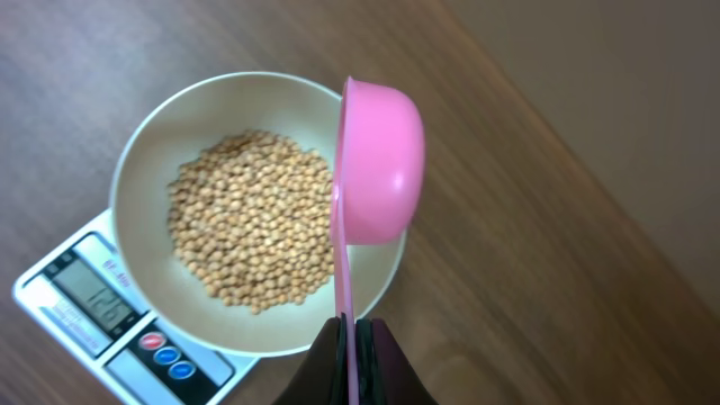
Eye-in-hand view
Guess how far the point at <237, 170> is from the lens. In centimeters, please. Approximately 25.3 cm.
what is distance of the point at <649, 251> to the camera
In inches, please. It's 17.9 in away.
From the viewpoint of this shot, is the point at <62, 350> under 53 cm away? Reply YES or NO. YES
